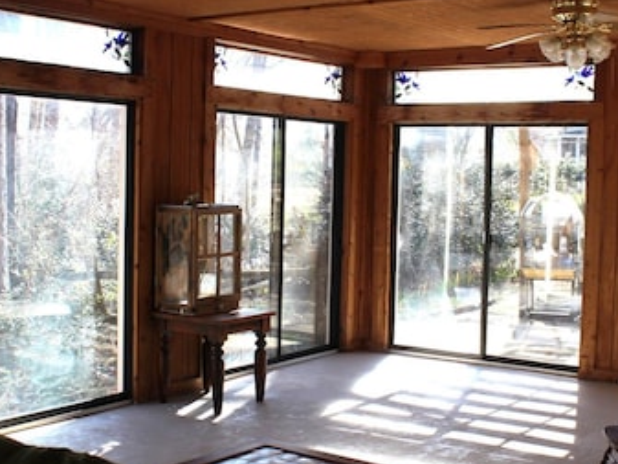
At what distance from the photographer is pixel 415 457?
5.14m

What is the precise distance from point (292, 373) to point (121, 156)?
85.3 inches

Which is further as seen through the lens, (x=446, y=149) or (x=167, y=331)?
(x=446, y=149)

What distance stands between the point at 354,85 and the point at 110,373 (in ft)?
10.9

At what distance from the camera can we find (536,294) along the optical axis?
762 cm

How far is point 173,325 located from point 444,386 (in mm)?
2049

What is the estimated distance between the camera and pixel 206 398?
6416 millimetres

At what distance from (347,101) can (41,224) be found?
324 cm

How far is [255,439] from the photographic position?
5459 mm

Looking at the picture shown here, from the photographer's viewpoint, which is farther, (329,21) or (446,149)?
(446,149)

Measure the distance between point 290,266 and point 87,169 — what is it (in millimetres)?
2268

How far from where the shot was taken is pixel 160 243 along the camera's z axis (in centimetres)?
624

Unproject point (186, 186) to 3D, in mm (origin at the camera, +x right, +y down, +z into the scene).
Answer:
(-823, -307, 6483)

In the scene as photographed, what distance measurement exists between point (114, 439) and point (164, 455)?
43 centimetres

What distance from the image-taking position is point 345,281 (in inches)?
322

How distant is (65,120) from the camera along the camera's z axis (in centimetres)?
576

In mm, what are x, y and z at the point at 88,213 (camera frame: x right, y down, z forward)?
(-1346, -112, 5924)

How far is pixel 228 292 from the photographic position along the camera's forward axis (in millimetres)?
6334

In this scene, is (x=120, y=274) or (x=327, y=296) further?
(x=327, y=296)

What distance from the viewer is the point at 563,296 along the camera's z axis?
751 cm

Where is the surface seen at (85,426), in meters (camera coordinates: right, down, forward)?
(-1.30, 1.13, 5.62)
